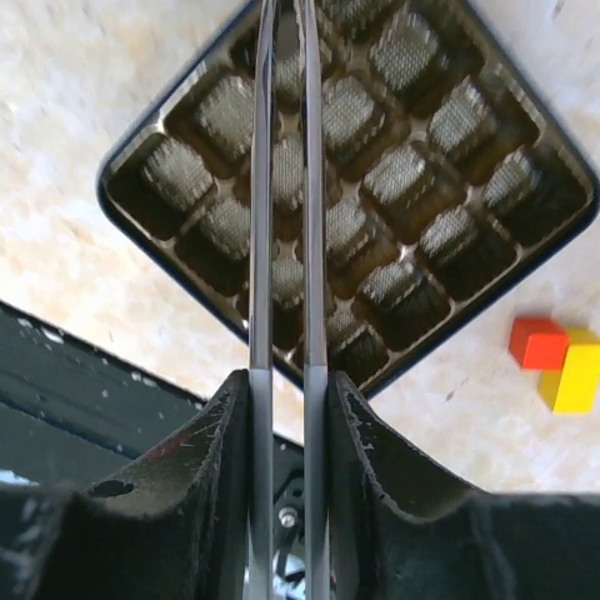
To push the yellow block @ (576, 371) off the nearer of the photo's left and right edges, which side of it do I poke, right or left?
left
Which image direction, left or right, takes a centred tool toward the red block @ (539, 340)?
right
